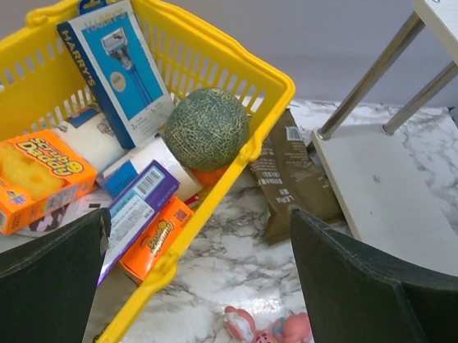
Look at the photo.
Figure out the distance from the fingertips to the yellow basket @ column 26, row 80. -> The yellow basket is 0.387 m away.
How far does the round green melon lie from the point of view of this shot? -> Somewhere near 0.414 m.
